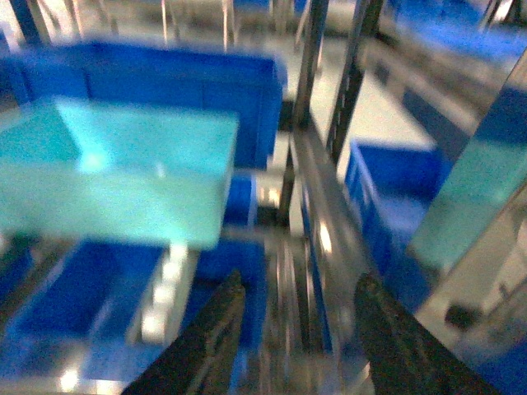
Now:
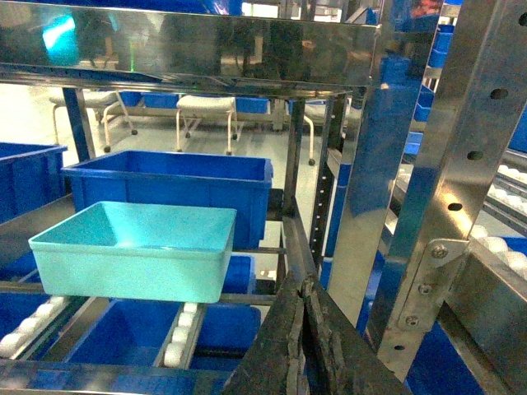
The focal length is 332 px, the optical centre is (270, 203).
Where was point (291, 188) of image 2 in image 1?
[306, 93]
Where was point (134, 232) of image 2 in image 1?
[105, 144]
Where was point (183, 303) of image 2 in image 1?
[169, 242]
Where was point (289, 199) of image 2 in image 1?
[303, 106]
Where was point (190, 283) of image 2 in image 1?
[178, 218]
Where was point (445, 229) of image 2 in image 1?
out of view
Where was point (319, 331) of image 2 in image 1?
on the gripper
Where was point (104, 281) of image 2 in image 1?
[57, 212]
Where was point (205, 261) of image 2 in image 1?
[198, 189]
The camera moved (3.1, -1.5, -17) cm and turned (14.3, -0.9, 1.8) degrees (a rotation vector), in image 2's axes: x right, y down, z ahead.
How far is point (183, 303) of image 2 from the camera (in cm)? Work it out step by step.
Match in image 1: (169, 242)
Lens distortion: small
Corrected for the turn = (169, 242) rotated by (-14.3, 0.9, -1.8) degrees = (171, 333)
Parallax in y = 333 - 303 = 30 px
Pixels from centre = 333 - 203 = 130 px
Depth = (focal length * move down - pixels from centre * move ahead) / parallax = (332 * (-1.5) - 130 * (-17)) / 30 = (-498 - (-2210)) / 30 = 1712 / 30 = 57.1 cm
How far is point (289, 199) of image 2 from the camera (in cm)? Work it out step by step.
Match in image 1: (303, 106)
Lens distortion: small
Corrected for the turn = (303, 106) rotated by (-14.3, 0.9, -1.8) degrees = (305, 190)
Parallax in x = 305 - 289 = 16 px
Pixels from centre = 305 - 270 = 35 px
Depth = (focal length * move right - pixels from centre * move ahead) / parallax = (332 * 3.1 - 35 * (-17)) / 16 = (1029.2 - (-595)) / 16 = 1624.2 / 16 = 101.5 cm
